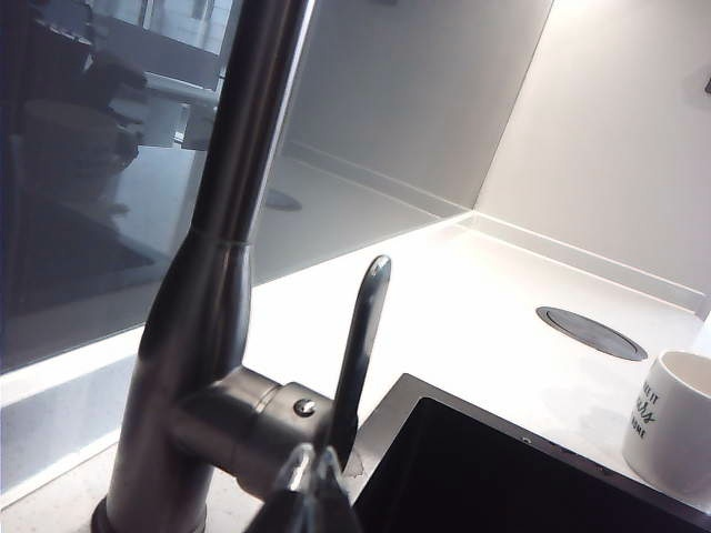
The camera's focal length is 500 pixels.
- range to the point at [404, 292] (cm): 69.5
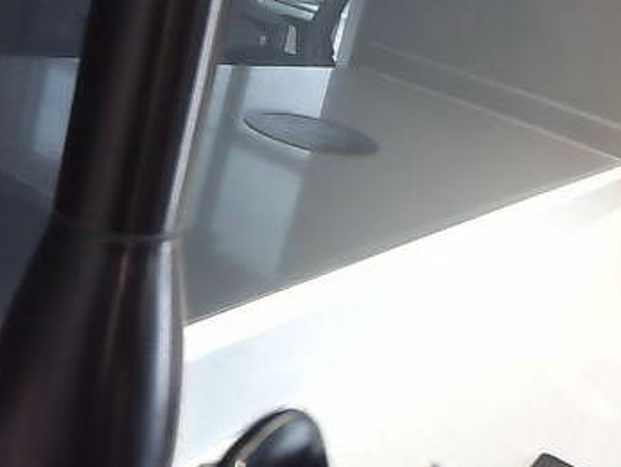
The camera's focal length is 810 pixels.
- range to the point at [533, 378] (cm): 48.2
